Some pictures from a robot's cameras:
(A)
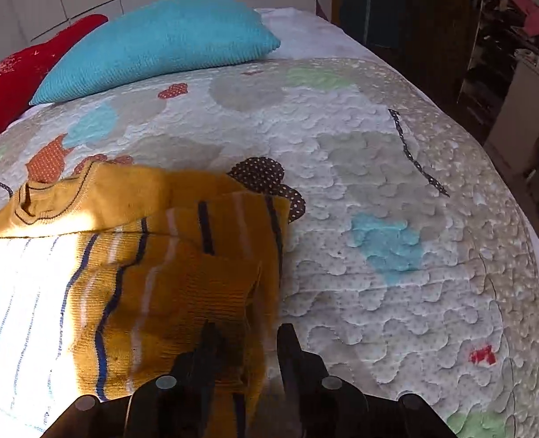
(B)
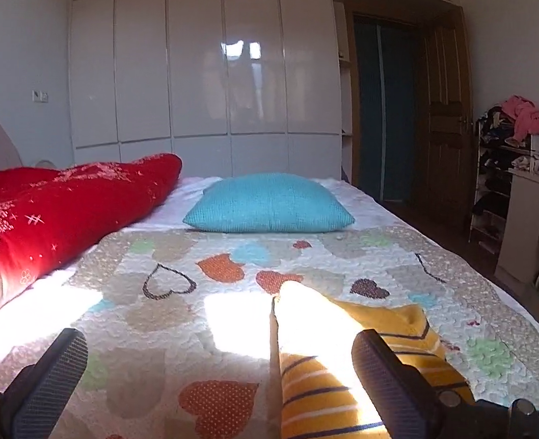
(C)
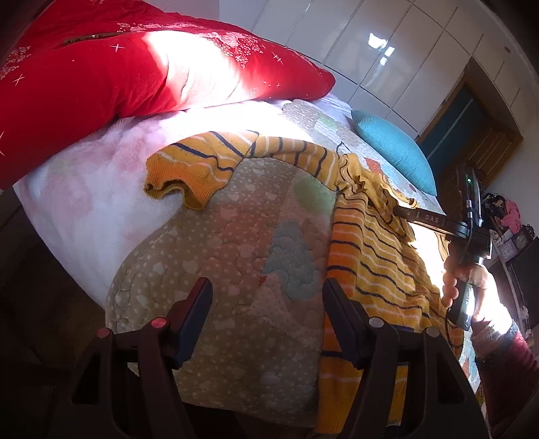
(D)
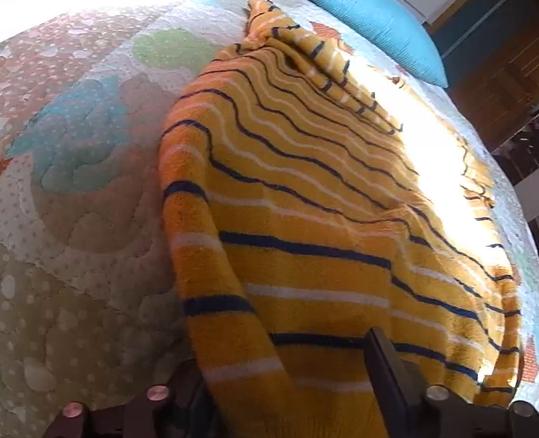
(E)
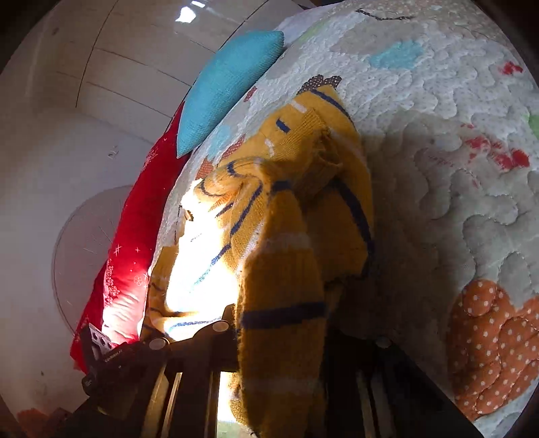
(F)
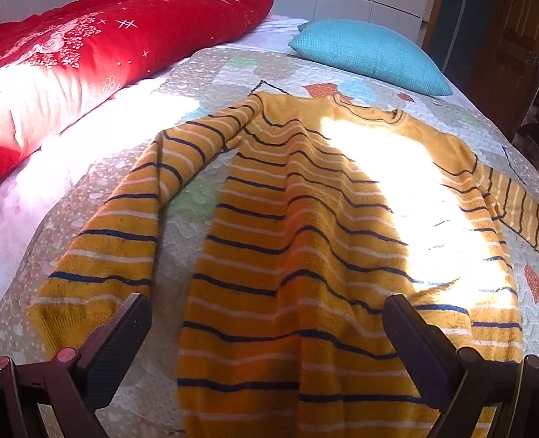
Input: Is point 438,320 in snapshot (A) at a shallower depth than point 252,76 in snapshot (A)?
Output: yes
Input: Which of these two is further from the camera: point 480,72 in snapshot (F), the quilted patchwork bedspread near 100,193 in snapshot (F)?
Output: point 480,72 in snapshot (F)
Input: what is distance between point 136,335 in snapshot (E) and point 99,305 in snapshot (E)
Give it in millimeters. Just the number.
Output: 459
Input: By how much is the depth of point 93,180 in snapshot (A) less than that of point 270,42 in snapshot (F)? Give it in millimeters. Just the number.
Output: 606
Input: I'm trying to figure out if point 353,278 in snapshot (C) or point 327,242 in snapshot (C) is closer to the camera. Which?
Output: point 353,278 in snapshot (C)
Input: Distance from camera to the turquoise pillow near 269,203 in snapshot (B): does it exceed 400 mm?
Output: yes
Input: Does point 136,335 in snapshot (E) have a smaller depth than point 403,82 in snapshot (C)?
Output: yes
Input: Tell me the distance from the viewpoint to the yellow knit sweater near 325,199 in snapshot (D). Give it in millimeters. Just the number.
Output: 175
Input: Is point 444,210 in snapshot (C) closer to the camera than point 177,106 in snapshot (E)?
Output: no
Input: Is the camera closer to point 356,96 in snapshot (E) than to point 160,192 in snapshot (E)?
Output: yes
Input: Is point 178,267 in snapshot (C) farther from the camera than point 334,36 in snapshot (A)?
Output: no
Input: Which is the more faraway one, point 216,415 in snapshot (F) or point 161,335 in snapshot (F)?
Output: point 161,335 in snapshot (F)
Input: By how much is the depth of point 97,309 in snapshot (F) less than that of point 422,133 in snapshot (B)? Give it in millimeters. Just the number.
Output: 2855
